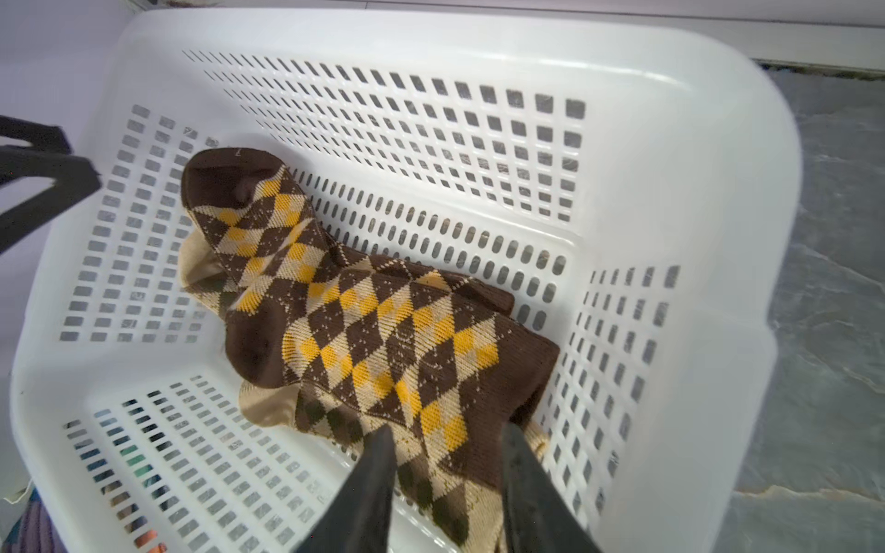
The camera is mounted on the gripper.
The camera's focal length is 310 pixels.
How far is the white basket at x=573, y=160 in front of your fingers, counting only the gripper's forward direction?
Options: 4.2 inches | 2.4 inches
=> 2.4 inches
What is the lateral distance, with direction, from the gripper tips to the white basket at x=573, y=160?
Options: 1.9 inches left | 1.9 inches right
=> 1.9 inches right
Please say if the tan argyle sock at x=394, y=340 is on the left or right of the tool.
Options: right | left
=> left
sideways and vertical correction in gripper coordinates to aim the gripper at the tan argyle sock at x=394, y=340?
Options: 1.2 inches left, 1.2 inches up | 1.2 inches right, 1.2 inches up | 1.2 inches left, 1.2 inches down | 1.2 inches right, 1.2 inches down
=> 1.2 inches left, 1.2 inches down
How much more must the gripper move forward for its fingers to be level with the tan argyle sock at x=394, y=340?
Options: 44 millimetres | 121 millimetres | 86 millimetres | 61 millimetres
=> 86 millimetres
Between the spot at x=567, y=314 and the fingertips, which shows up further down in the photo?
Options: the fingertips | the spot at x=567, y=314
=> the fingertips
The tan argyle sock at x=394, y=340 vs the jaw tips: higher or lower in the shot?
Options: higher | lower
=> higher
